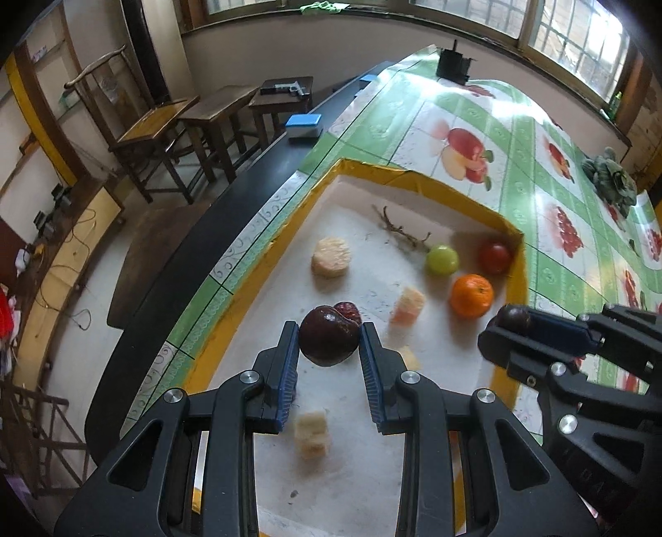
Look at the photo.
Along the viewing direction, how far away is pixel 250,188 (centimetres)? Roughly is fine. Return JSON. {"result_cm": 25}
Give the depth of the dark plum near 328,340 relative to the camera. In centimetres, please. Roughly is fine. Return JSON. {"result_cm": 11}
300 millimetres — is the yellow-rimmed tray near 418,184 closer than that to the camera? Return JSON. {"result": true}
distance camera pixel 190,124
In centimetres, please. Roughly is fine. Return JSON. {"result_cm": 92}
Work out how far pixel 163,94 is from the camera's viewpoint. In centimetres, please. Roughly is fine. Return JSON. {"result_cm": 102}
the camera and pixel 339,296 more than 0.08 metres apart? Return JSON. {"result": true}
